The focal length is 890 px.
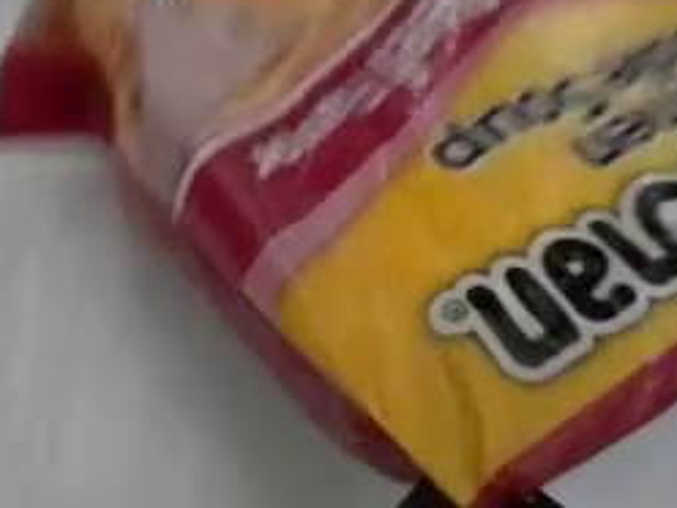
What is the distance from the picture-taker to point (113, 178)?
16.1 centimetres

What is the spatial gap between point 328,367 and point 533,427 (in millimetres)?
22

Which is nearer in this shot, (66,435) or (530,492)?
(530,492)

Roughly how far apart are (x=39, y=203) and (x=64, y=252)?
0.41 inches

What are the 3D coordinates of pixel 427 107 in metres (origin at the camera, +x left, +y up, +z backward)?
(-0.011, 0.018, -0.112)

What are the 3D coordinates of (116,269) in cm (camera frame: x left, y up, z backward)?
(3.8, -0.3, -15.3)

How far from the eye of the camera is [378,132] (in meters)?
0.110

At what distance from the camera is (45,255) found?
0.152 m

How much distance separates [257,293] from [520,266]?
30 mm

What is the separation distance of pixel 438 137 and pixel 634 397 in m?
0.039

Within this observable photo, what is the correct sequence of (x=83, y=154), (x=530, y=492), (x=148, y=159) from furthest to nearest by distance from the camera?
(x=83, y=154) > (x=148, y=159) > (x=530, y=492)

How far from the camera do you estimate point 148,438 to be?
0.142 metres

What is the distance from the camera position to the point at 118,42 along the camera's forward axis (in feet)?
0.401

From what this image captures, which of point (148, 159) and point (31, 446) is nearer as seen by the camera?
point (148, 159)

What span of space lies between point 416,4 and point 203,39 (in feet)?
0.094

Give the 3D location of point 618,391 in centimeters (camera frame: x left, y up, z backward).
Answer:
(-3.0, -1.5, -9.1)

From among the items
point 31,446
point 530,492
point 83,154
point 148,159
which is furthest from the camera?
point 83,154

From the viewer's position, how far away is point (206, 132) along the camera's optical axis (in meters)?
0.111

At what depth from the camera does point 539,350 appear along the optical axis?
0.093 m

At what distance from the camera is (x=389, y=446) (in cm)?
9.0

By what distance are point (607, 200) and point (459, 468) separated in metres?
0.039

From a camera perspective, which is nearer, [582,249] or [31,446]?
[582,249]

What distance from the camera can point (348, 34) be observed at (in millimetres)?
119
